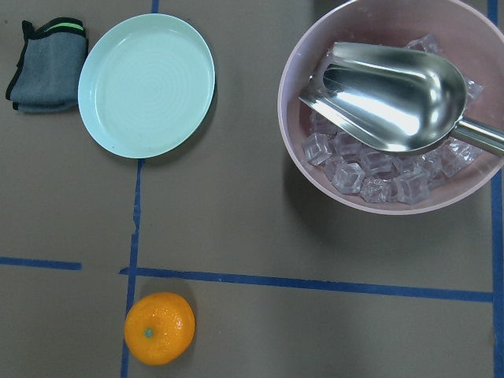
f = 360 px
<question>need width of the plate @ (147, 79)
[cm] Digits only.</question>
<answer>18.9</answer>
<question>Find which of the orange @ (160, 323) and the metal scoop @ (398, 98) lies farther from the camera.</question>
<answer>orange</answer>
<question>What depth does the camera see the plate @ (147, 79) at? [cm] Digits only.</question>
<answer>47.5</answer>
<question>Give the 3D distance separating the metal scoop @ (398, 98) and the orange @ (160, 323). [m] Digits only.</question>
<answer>0.325</answer>
